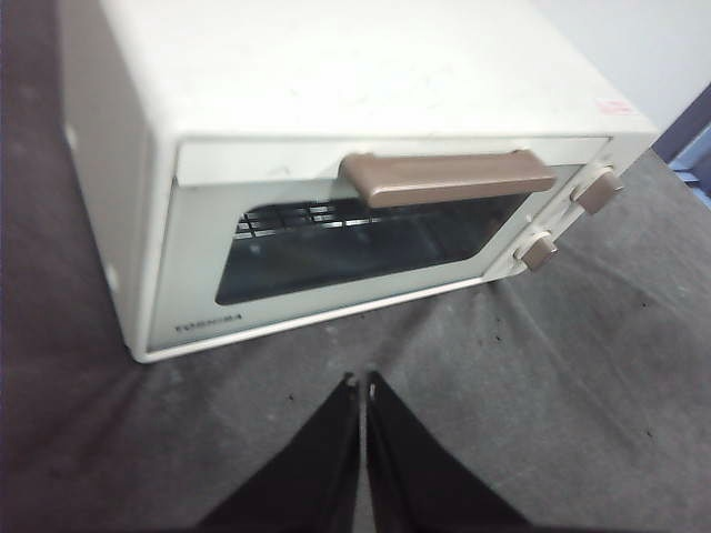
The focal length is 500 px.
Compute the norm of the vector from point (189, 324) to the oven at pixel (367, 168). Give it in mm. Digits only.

147

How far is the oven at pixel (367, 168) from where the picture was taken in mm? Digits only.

229

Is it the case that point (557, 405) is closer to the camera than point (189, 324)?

No.

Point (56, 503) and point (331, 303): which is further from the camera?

point (331, 303)

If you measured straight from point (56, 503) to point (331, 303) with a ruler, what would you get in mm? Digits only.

198

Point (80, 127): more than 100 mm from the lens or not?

Yes.

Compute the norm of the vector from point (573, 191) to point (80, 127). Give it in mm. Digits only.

346

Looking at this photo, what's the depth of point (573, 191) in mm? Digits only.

392

